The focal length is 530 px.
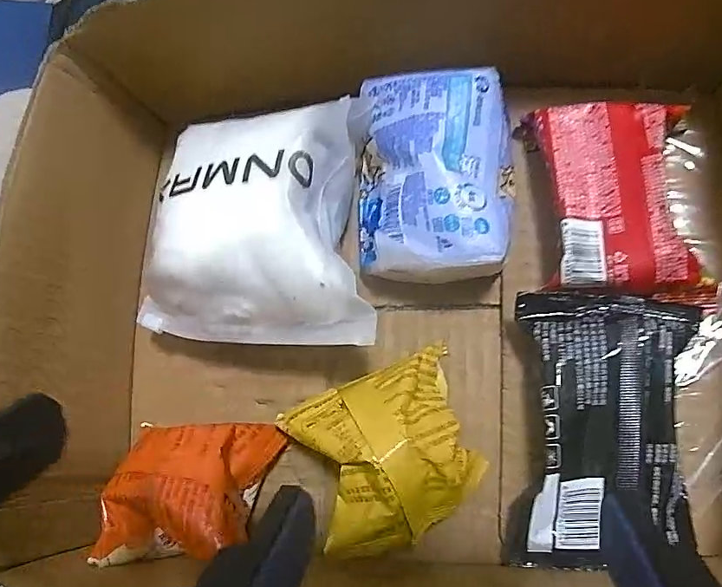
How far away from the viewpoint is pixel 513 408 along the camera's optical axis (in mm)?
224

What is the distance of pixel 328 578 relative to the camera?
0.201 m

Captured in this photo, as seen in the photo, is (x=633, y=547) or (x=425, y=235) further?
(x=425, y=235)

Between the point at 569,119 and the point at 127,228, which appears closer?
the point at 569,119

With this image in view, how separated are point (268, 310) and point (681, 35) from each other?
0.724ft

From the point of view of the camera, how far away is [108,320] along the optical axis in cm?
26.5

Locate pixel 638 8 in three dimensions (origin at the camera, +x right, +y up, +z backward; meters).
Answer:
(0.111, 0.128, -0.185)

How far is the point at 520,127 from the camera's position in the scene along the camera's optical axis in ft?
0.813

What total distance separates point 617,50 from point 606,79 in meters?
0.023

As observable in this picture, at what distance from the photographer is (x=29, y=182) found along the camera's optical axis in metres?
0.214

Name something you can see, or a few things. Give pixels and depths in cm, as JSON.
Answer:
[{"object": "pale blue pack", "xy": [433, 176], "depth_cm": 21.5}, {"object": "yellow pack", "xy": [391, 453], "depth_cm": 18.5}, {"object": "orange pack", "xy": [182, 489], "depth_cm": 19.8}, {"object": "red pack", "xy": [616, 195], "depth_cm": 19.9}, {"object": "black pack", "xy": [597, 411], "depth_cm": 18.7}, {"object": "white pack", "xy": [252, 238], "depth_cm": 20.7}]

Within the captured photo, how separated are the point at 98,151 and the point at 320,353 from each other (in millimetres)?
163

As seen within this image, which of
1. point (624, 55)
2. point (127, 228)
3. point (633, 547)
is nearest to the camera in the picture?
point (633, 547)

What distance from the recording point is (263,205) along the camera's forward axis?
206 millimetres

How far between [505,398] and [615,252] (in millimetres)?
80

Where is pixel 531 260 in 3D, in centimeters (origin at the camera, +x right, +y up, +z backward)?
(7.7, 1.6, -23.5)

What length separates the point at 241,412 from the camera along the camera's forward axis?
0.258 meters

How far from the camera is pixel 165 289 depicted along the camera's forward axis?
0.232 meters
